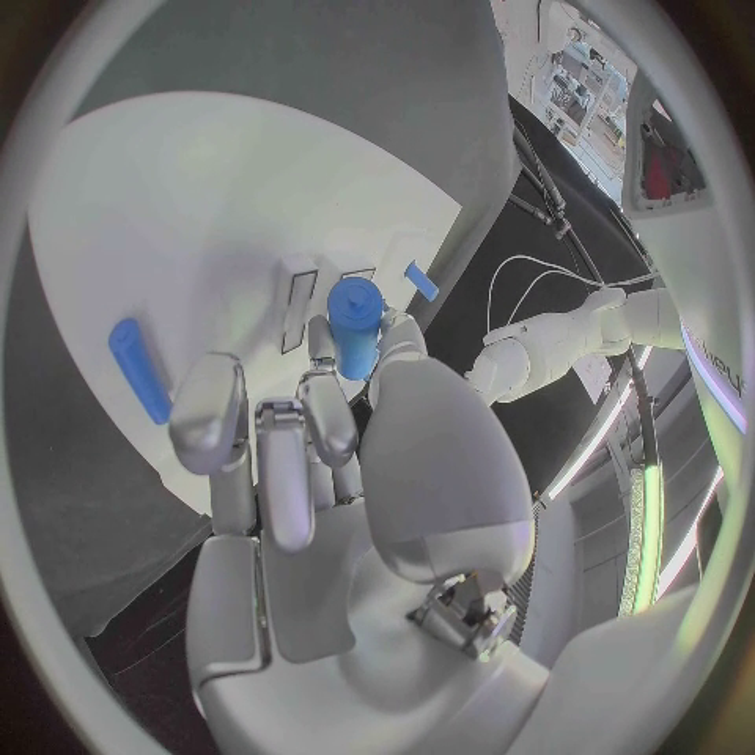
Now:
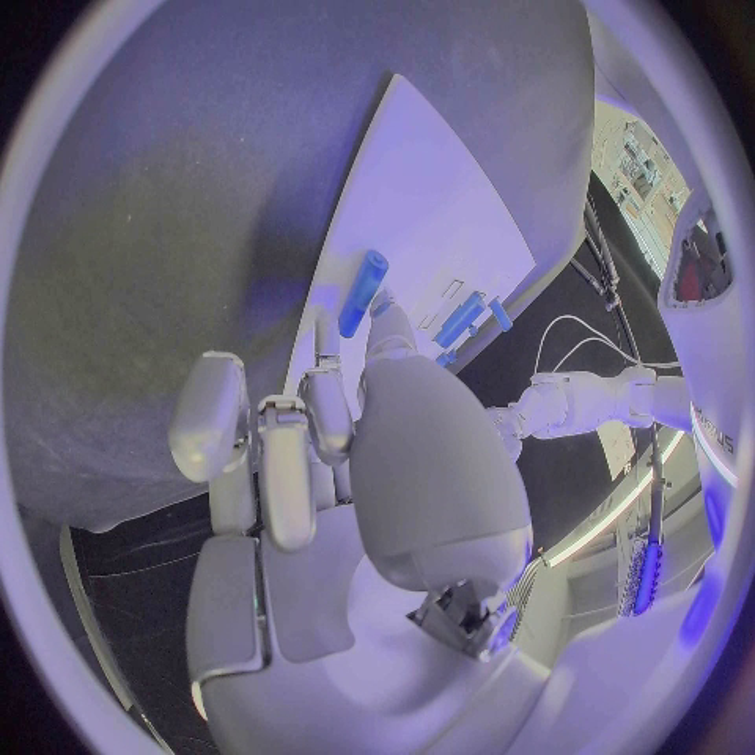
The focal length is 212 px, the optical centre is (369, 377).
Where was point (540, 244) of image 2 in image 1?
[456, 183]
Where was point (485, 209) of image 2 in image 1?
[302, 155]
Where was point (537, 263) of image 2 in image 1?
[461, 209]
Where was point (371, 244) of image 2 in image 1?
[119, 319]
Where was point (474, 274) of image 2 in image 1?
[349, 252]
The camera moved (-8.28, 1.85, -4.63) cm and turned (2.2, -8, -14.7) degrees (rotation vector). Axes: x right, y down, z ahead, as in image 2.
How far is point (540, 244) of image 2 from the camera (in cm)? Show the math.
Same point in image 1: (456, 183)
Lens distortion: too large to triangulate
Depth ~ 22.7 cm
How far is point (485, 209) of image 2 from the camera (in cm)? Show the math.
Same point in image 1: (302, 155)
Lens distortion: too large to triangulate
Depth ~ 12.2 cm
